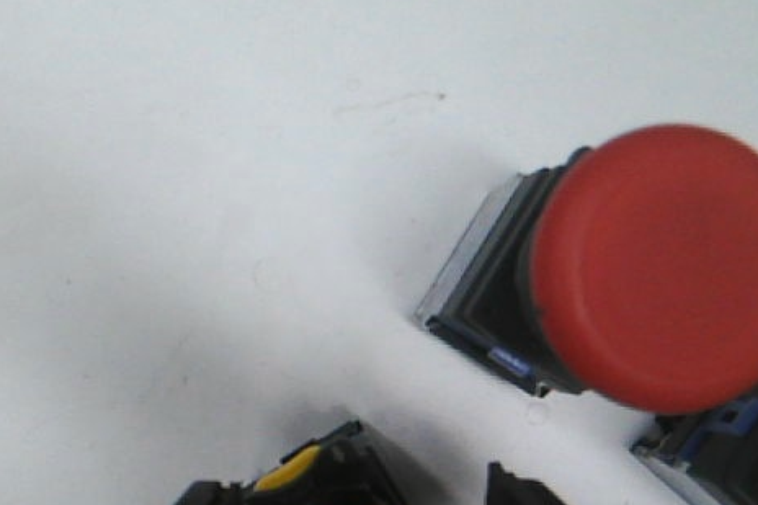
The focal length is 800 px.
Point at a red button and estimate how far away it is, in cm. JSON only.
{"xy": [670, 255], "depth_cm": 10.5}
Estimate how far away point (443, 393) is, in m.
0.18
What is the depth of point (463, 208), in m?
0.18
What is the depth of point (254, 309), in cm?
17.4
